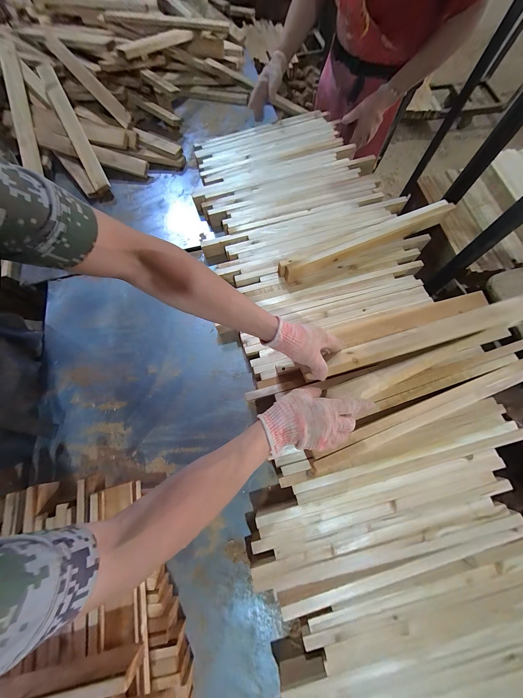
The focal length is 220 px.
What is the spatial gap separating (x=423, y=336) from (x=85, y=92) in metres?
1.411

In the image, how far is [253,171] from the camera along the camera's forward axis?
731mm

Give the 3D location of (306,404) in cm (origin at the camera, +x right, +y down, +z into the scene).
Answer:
(7.3, 8.9, 35.2)

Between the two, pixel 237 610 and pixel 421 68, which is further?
pixel 421 68

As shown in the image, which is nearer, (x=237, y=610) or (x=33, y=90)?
(x=237, y=610)

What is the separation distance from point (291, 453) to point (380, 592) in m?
0.264

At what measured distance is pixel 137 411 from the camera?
548 millimetres

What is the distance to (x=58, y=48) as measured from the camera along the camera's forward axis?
828mm

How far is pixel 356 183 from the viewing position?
696mm

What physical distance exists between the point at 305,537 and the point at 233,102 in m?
1.476

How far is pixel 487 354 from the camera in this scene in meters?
0.469

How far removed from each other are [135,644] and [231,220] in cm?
91.9

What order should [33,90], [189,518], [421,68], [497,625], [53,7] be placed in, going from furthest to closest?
[53,7], [33,90], [421,68], [497,625], [189,518]

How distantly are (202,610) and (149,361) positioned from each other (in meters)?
0.535

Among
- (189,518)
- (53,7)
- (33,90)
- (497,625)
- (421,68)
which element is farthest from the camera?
(53,7)

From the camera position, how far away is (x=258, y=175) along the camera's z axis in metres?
0.723

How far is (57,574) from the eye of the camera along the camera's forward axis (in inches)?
7.33

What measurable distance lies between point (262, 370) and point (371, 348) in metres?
0.241

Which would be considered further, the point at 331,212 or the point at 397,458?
the point at 331,212

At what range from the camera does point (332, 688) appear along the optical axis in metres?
0.354

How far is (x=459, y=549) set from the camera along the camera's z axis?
0.404 meters

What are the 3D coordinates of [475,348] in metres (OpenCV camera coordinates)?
(0.459, -0.001, 0.472)

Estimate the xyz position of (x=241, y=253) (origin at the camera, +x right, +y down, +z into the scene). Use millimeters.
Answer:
(-58, -278, 639)
